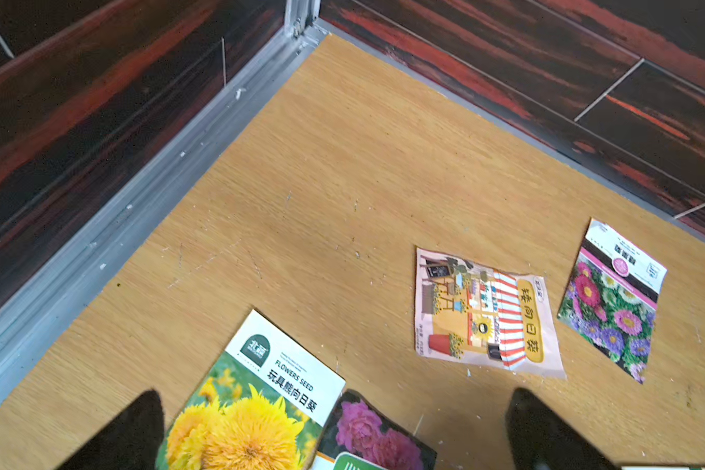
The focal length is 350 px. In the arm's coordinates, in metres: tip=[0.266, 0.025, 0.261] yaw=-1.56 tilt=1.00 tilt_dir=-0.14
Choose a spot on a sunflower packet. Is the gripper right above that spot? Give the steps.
Sunflower packet: pixel (244, 432)
Going straight down, the gripper lands at: (263, 417)
Error right in the picture: about -0.016 m
Error up in the picture: about -0.012 m
Picture right, in the arm's axes = (cos(yaw), sin(yaw)) = (cos(-1.56), sin(-1.56)) = (0.011, -1.000)
Picture up, in the arm's axes = (-sin(yaw), cos(yaw)) = (1.000, 0.011)
Move = error right * picture right + error up * picture up = -0.016 * (0.011, -1.000) + (-0.012) * (1.000, 0.011) = (-0.012, 0.016) m
Target = tip + move = (0.266, 0.025) + (-0.012, 0.016) = (0.254, 0.041) m
Length of the move = sqrt((-0.012)^2 + 0.016^2) = 0.02000 m
Lined up (within 0.02 m)? 0.02000 >= 0.02, so no
